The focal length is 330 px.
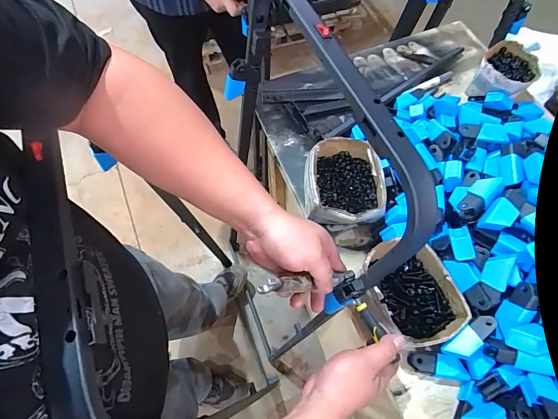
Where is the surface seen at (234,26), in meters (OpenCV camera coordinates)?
(-0.160, -0.653, 1.167)

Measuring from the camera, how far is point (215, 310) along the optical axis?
117.2 centimetres

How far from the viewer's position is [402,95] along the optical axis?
76.4 cm

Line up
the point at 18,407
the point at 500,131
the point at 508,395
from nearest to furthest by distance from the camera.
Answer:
the point at 18,407 → the point at 508,395 → the point at 500,131

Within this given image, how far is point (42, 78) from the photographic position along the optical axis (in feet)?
0.819

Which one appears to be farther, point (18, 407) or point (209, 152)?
point (209, 152)

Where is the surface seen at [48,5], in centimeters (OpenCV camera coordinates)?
(-19.7, -17.4, 28.0)

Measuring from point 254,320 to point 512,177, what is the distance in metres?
1.046

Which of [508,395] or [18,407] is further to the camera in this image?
[508,395]

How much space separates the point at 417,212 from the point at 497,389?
0.347 m

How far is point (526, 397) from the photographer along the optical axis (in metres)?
0.461

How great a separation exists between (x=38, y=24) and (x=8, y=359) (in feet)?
0.819

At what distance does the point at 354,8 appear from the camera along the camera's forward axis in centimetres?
207.9

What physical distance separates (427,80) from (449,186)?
32.7 cm

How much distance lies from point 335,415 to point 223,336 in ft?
3.380

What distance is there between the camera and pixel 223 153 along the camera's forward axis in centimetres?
35.2

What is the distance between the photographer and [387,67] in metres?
0.839

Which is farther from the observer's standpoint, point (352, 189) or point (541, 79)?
point (541, 79)

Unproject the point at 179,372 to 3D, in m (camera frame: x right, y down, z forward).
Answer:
(-0.311, 0.508, 1.025)

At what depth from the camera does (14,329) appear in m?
0.232

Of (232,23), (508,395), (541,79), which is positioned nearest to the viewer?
(508,395)

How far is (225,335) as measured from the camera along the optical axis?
1.304m

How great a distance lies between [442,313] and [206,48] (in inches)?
72.39
